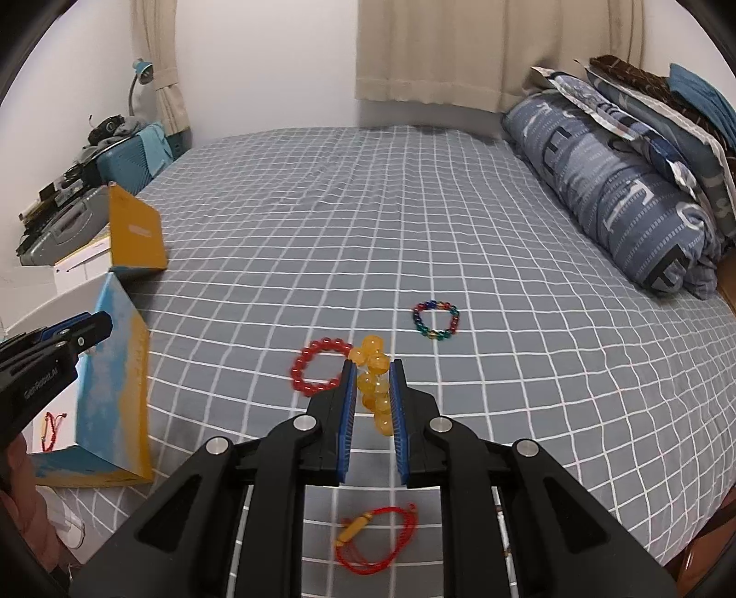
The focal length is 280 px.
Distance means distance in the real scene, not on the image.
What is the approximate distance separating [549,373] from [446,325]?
14.5 centimetres

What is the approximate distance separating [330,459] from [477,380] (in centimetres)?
25.8

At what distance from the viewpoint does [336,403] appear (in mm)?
86

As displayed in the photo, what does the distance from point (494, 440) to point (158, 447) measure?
0.358 meters

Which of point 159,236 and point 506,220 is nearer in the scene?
point 159,236

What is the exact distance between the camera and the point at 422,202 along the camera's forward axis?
627 mm

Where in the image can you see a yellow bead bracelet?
[374,389]

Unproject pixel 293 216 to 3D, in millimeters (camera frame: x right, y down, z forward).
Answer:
(-177, -178, 572)

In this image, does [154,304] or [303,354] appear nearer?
[303,354]

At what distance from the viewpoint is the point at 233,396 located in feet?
0.872

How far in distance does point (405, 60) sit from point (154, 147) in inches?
42.00

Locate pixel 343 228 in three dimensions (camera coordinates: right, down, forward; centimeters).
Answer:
(-6.2, -13.6, 53.0)

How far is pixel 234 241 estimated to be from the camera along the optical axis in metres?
0.499

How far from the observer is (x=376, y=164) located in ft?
2.596

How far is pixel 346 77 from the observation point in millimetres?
840

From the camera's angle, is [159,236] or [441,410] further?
[159,236]

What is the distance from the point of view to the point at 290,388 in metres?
0.279

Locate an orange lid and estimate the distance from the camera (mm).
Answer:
(136, 239), 314 mm

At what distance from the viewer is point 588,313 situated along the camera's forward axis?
1.140ft
